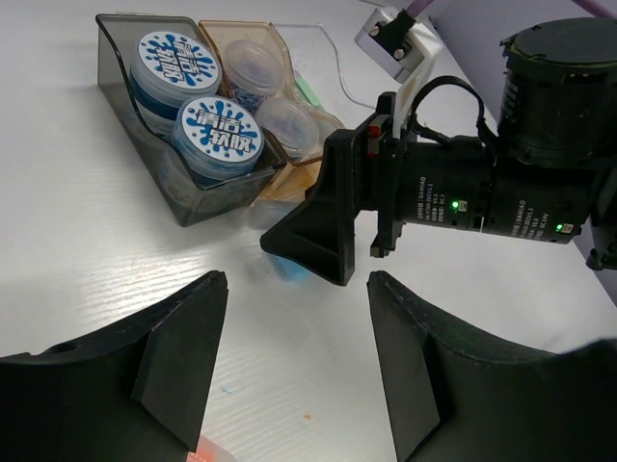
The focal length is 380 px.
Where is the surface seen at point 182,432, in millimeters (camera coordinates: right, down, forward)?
(-34, 53, 100)

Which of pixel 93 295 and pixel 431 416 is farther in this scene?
pixel 93 295

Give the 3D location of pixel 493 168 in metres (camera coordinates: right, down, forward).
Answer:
(0.104, -0.039, 0.213)

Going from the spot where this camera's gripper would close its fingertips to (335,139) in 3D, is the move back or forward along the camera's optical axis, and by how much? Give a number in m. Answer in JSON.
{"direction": "forward", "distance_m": 0.053}

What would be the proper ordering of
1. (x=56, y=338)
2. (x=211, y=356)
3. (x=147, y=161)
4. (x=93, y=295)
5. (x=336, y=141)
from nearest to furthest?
1. (x=211, y=356)
2. (x=336, y=141)
3. (x=56, y=338)
4. (x=93, y=295)
5. (x=147, y=161)

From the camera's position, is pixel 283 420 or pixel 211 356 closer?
pixel 211 356

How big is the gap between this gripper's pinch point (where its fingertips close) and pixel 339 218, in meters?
0.084

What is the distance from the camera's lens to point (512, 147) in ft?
0.635

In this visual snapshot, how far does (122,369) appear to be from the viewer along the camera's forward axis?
0.228ft

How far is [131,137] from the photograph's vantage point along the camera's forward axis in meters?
0.305

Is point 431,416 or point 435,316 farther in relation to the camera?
point 435,316

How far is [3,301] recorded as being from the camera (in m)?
0.220

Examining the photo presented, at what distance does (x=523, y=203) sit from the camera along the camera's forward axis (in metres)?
0.211

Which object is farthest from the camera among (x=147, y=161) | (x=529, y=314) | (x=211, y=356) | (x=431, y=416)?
(x=529, y=314)

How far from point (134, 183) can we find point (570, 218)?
0.973 feet

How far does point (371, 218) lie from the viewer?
16.20 inches

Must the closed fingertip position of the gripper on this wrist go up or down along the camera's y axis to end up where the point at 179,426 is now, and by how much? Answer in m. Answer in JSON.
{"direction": "down", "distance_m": 0.034}

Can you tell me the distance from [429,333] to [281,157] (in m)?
0.237

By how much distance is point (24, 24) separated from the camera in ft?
1.023

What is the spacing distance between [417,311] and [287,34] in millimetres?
496

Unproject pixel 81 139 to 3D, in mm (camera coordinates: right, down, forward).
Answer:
(-178, -76, 290)

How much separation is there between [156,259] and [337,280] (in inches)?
5.27

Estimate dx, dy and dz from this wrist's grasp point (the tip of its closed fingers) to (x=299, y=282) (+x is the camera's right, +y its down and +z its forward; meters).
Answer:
(-0.004, 0.024, 0.179)

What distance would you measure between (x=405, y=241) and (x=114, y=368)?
381mm

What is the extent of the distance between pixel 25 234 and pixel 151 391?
223mm

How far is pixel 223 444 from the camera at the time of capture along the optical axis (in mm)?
242

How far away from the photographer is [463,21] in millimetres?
781
